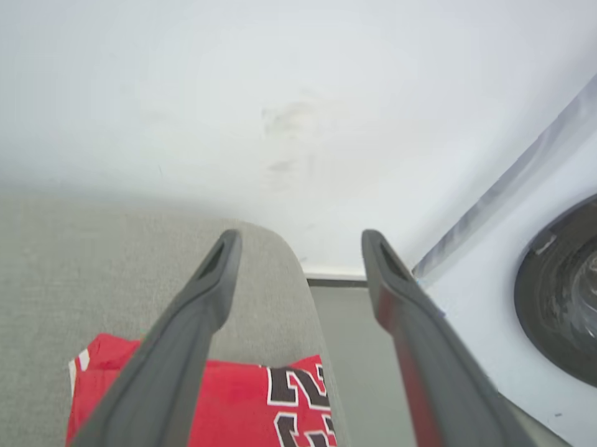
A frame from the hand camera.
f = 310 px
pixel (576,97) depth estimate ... 556mm
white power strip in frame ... False
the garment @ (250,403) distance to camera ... 227mm
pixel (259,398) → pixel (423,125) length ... 517mm
